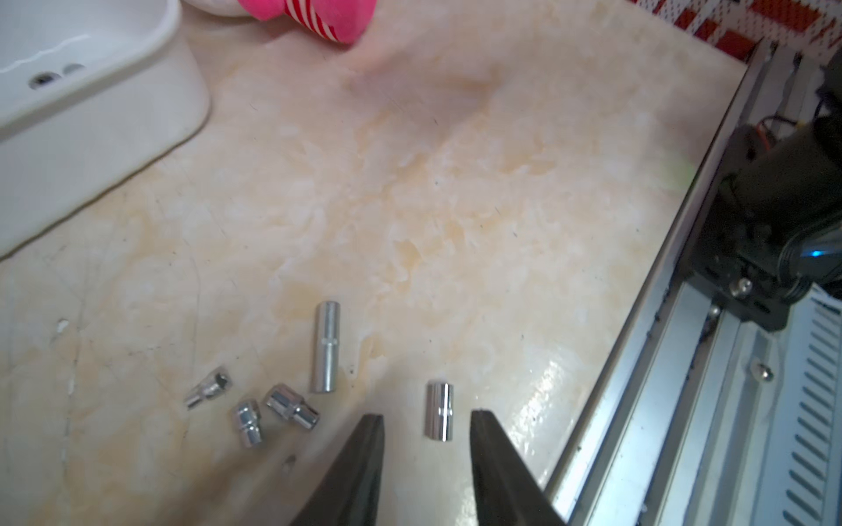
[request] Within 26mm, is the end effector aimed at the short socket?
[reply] no
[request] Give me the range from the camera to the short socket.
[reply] about 160mm
